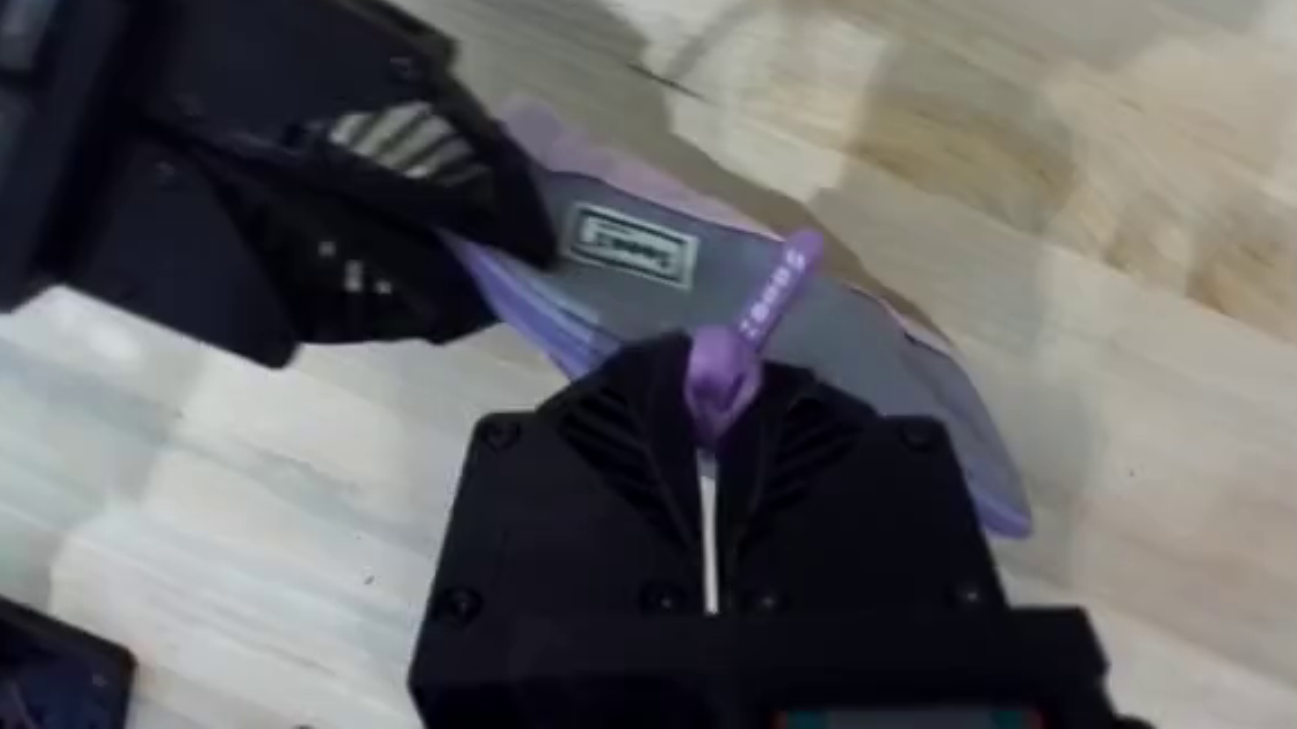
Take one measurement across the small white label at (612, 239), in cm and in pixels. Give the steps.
Actual size ~ 3.7 cm
Edge pixels: (568, 228), (694, 261)
Size in the image = sqrt((694 - 568)**2 + (261 - 228)**2) = 130 px
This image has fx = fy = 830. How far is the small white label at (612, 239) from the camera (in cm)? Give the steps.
Distance = focal length * actual size / size in the image = 830 * 3.7 / 130 = 23.6 cm
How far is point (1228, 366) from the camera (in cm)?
32.4
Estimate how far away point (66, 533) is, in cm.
41.7
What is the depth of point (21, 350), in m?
0.387
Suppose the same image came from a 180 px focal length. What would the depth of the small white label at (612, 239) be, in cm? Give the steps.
Distance = focal length * actual size / size in the image = 180 * 3.7 / 130 = 5.1 cm
